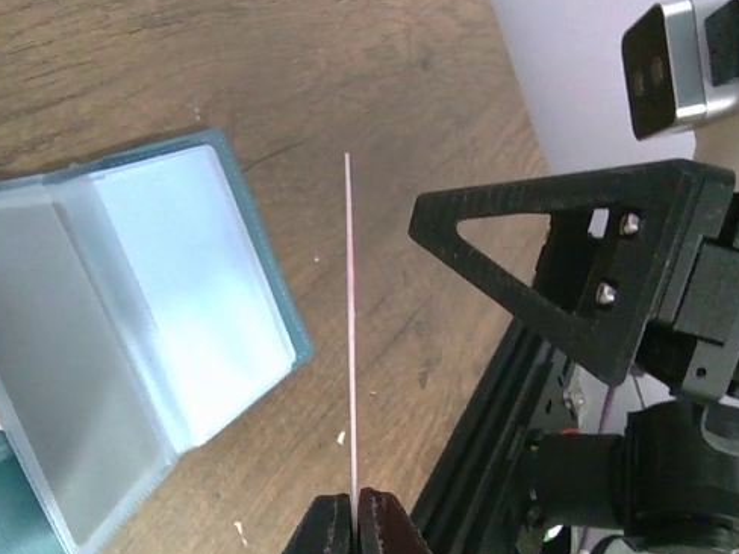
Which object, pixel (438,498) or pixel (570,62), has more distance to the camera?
Pixel (570,62)

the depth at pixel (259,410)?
Around 24.2 cm

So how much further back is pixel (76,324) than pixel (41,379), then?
Around 2.1 cm

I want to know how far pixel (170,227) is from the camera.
Around 20.5 cm

